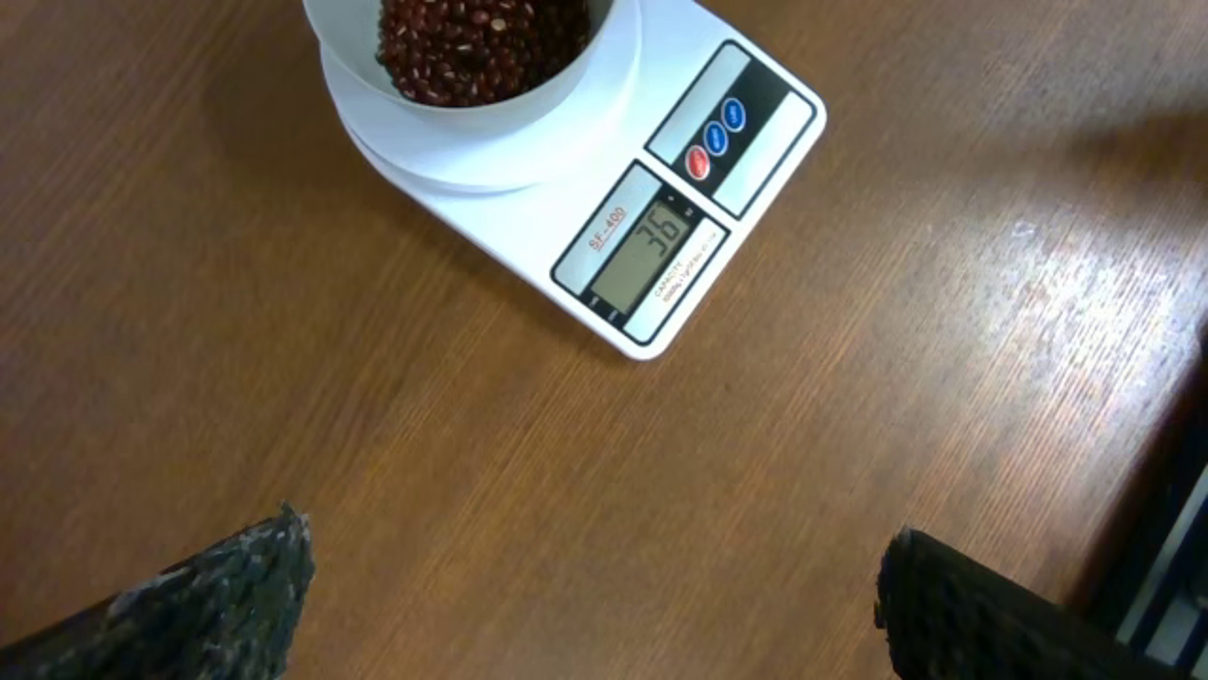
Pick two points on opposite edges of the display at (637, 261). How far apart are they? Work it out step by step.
Real size ~ 5.2 cm
Opposite edges: (608, 301), (675, 212)
Size in pixels = sqrt((675 - 608)**2 + (301 - 212)**2) = 111 px
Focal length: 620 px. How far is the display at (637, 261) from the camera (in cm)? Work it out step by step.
Distance from the camera = focal length * real size / size in pixels = 620 * 5.2 / 111 = 29.0 cm
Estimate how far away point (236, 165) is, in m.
0.31
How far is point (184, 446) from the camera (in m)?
0.29
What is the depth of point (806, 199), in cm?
30.2
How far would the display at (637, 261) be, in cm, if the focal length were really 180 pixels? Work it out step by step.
Distance from the camera = focal length * real size / size in pixels = 180 * 5.2 / 111 = 8.4 cm
